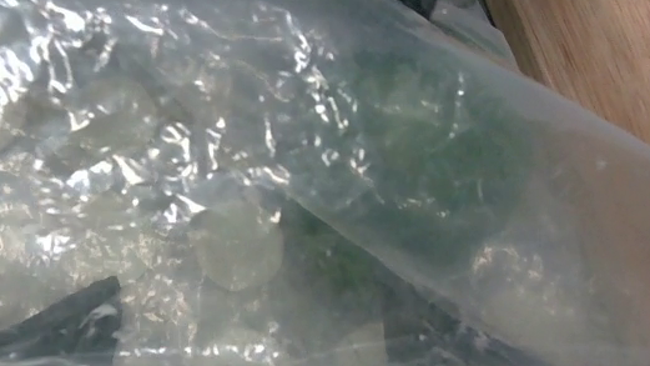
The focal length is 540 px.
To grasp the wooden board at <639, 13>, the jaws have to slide right.
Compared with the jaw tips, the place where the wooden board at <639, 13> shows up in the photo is higher.
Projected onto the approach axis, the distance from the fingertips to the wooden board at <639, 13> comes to 12.3 centimeters.
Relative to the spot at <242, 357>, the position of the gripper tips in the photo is higher.
